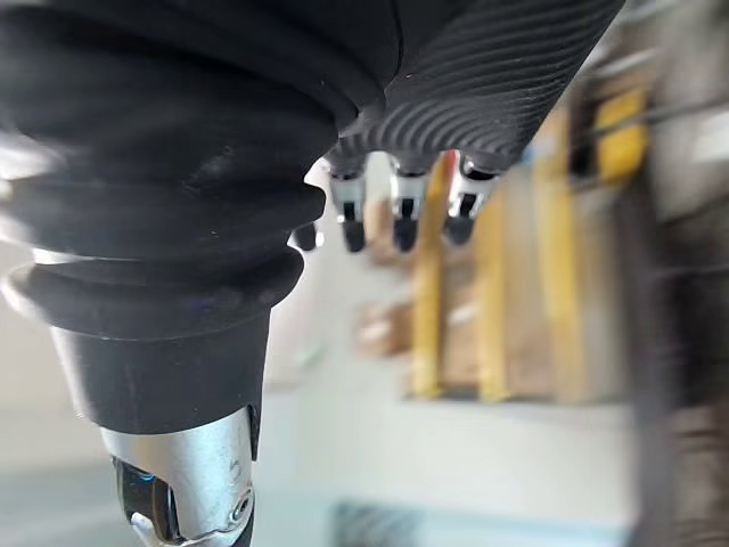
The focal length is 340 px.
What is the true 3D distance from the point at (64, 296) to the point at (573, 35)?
About 8.2 cm apart.

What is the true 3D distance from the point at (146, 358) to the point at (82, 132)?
About 3.8 cm apart.

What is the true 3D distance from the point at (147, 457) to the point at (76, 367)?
About 2.4 cm apart.

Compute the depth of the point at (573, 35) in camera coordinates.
Roughly 4.9 cm.

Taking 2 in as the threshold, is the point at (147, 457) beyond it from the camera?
Yes.

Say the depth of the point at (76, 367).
The point at (76, 367) sits about 6.1 cm away.

